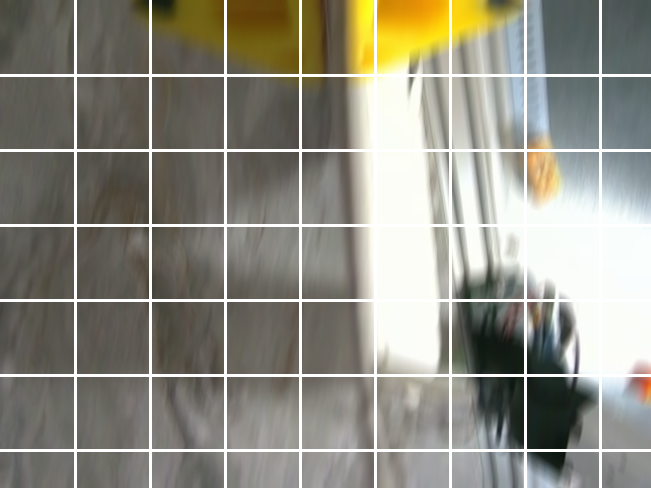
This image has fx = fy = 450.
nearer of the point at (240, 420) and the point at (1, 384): The point at (1, 384)
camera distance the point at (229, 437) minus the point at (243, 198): 0.088 metres
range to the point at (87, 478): 0.488 metres
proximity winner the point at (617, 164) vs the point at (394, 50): The point at (394, 50)
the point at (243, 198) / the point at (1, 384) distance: 0.290 metres
